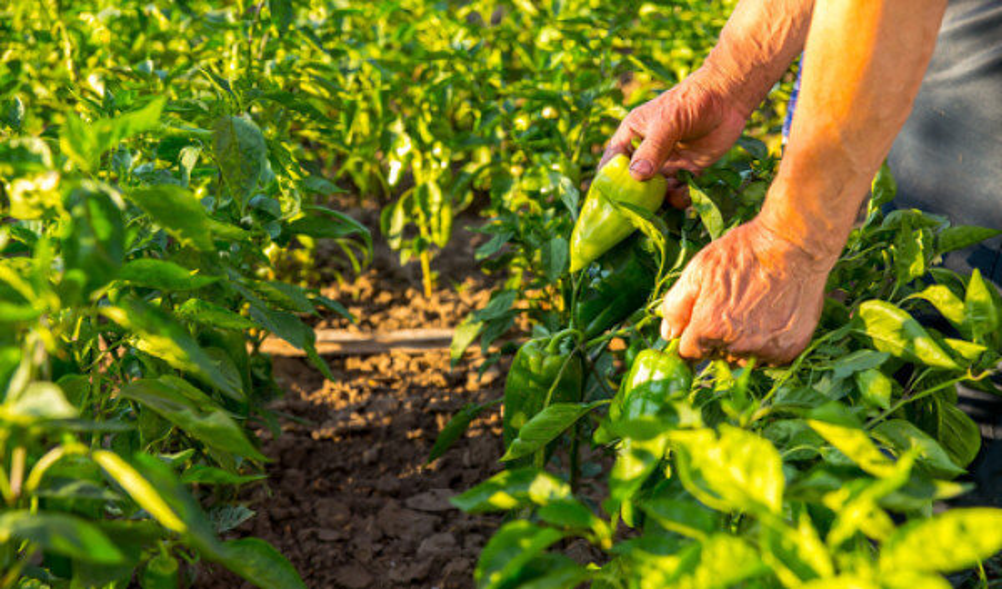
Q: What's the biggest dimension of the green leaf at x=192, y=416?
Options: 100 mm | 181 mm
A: 100 mm
